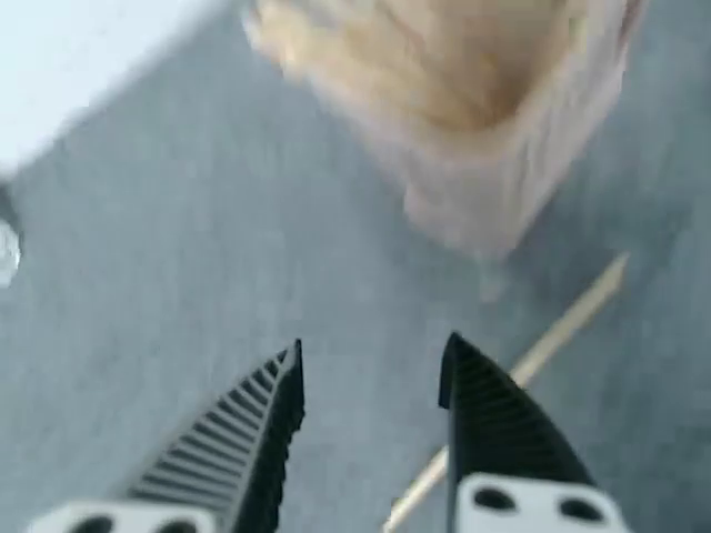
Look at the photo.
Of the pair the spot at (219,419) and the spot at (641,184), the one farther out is the spot at (641,184).
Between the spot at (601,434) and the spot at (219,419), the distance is 0.221 metres.
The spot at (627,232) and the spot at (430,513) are 0.186 metres apart.
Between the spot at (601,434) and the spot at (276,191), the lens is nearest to the spot at (601,434).
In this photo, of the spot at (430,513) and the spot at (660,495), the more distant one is the spot at (430,513).
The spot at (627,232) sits 0.273 metres from the camera.
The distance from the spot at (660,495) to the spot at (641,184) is 0.160 metres.
